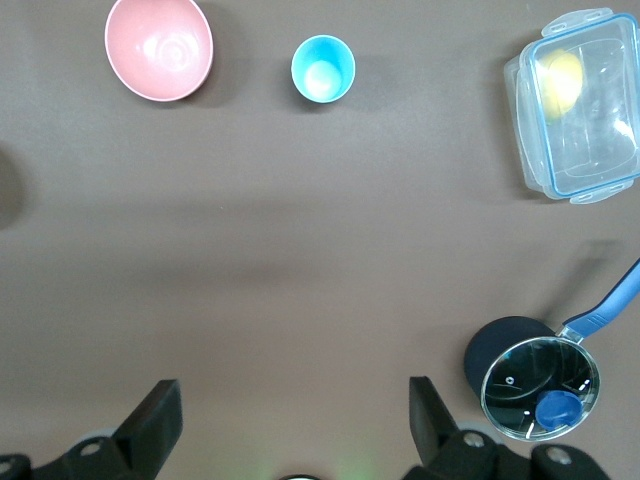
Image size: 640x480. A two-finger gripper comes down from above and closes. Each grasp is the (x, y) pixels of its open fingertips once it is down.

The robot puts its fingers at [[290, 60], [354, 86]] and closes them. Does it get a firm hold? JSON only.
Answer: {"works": true}

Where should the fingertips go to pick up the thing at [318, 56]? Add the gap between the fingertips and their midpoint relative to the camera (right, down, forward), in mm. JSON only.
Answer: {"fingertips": [[288, 73], [357, 72]], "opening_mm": 90, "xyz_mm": [0, -222, 506]}

